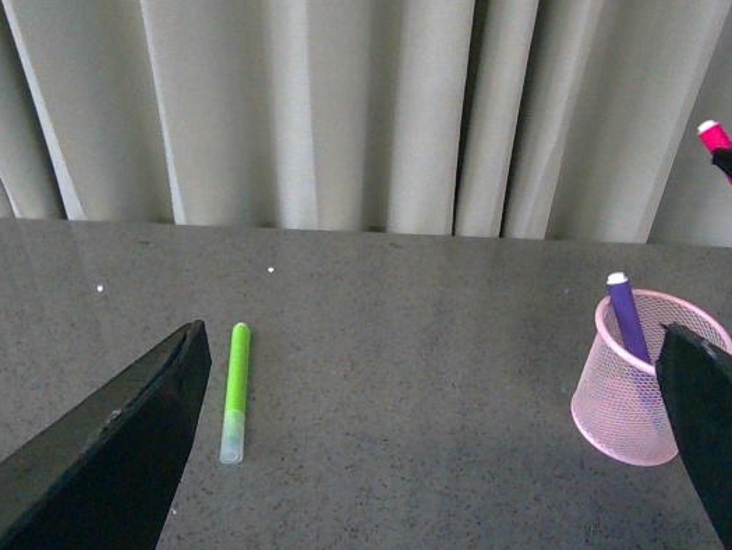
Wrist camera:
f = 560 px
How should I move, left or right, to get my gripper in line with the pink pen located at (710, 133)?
Right.
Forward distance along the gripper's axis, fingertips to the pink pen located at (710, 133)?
10.9 inches.
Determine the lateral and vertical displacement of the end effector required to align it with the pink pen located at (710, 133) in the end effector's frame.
8.5 inches to the right / 2.4 inches down.
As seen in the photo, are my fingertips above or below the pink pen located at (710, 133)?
Below.
